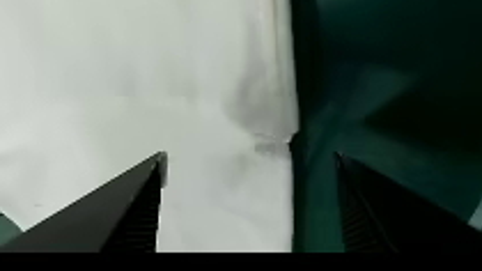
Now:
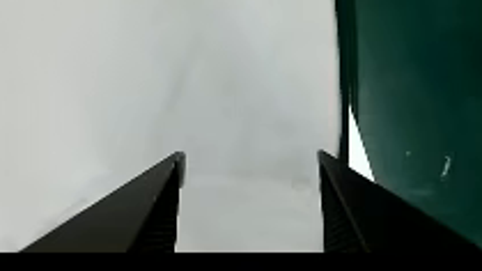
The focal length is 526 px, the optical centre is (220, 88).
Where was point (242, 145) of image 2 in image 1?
[174, 7]
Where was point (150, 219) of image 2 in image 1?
on the gripper
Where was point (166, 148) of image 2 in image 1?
[70, 12]
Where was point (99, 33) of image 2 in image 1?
out of view
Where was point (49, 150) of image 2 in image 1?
out of view
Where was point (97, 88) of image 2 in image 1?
out of view
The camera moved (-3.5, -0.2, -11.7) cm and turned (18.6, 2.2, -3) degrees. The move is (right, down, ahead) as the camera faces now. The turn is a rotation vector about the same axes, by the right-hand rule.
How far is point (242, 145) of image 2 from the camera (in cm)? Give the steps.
Same point in image 1: (174, 7)
Lens distortion: small
With the camera's turn undone = (174, 7) rotated by (-18.6, -2.2, 3) degrees = (153, 176)
Parallax in x = 153 - 242 = -89 px
Pixels from centre = 153 - 220 = -67 px
Depth = (focal length × move right - pixels from centre × move ahead) / parallax = (526 × (-3.5) - (-67) × (-11.7)) / (-89) = (-1841 - 783.9) / (-89) = -2624.9 / (-89) = 29.5 cm
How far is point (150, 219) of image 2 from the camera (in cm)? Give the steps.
Same point in image 1: it moves with the camera, so can't triangulate
Estimated depth ≈ 13.0 cm
